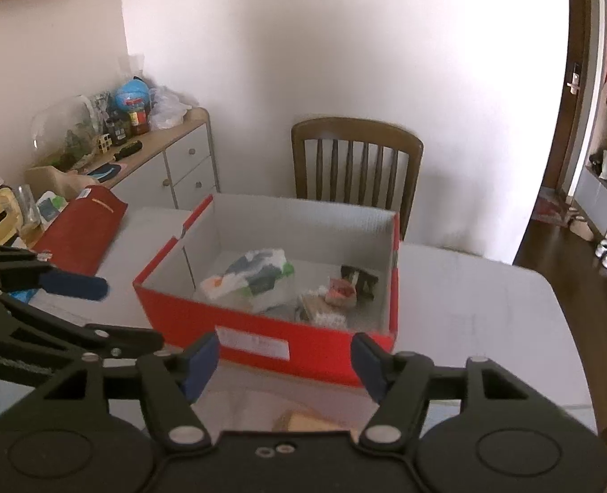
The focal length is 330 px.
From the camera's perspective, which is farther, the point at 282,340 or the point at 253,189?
the point at 253,189

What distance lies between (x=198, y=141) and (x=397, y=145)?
2.288 ft

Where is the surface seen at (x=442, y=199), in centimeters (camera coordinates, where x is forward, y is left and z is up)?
(116.3, -51.9, 18.0)

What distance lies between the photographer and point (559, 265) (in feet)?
5.48

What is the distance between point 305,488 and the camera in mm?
42

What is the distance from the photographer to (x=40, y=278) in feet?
0.56

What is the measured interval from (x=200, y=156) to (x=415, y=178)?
765mm

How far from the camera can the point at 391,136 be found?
1021 mm

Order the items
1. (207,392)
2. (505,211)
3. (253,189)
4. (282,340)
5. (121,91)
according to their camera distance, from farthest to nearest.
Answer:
(253,189) → (505,211) → (121,91) → (207,392) → (282,340)

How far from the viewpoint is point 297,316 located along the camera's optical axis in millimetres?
413

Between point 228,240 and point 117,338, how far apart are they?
0.39m

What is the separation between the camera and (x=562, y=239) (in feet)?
6.16

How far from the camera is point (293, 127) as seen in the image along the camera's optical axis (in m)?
1.09

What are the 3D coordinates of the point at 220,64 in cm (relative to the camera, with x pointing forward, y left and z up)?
(104.6, 28.8, 65.7)

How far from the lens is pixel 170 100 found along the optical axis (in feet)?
3.50

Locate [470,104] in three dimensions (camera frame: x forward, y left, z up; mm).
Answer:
(928, -551, 469)

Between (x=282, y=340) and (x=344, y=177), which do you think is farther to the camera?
(x=344, y=177)

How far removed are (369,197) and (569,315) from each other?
1.35 m

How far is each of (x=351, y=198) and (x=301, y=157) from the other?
238 mm

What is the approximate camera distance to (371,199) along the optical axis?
3.926 feet

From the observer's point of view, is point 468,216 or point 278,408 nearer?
point 278,408

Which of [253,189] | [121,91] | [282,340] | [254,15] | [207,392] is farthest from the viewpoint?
[253,189]

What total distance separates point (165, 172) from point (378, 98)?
73.0 centimetres
